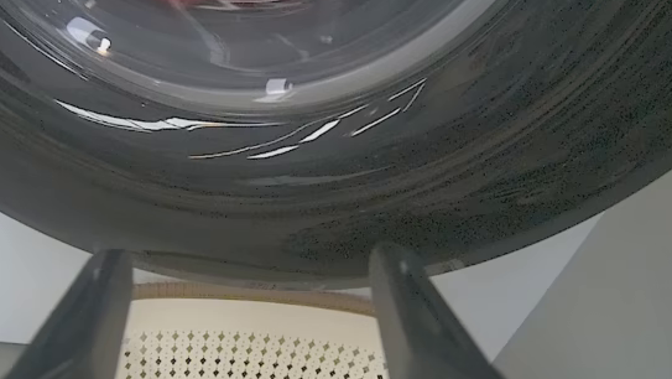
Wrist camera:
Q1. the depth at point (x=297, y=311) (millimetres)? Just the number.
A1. 475

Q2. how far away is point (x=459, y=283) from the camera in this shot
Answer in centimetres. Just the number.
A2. 48.9

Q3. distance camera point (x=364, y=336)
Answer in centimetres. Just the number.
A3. 48.9

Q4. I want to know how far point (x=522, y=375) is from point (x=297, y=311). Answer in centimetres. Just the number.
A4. 27.9

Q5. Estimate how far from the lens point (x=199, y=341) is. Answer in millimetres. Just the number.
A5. 480

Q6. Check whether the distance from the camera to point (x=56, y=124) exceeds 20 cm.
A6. yes

